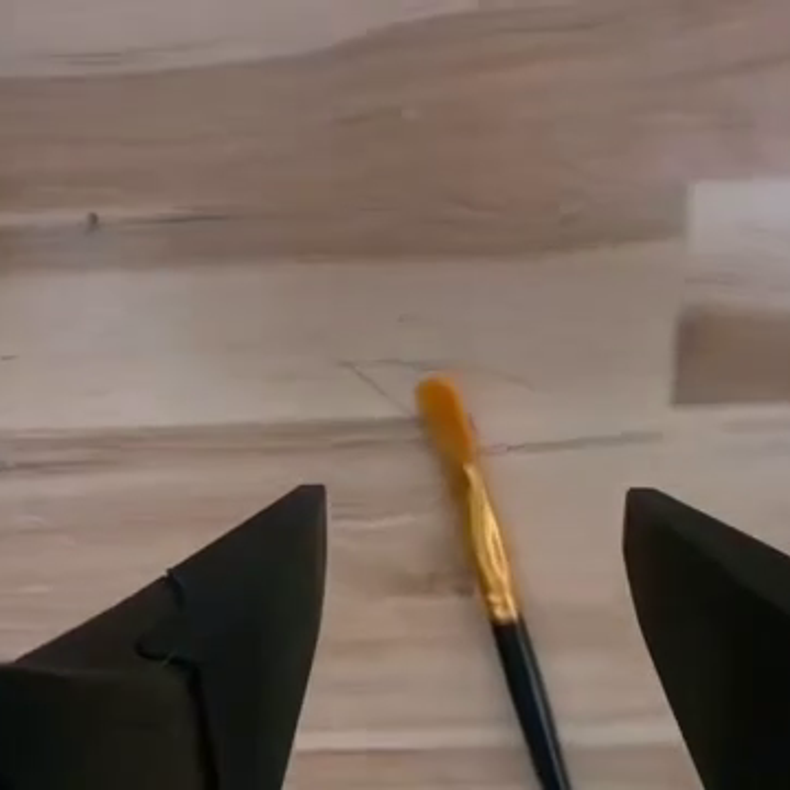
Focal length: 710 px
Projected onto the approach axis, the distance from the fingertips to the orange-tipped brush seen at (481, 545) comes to 40 mm.
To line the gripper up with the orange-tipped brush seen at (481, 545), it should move 6 mm right and 28 mm down.
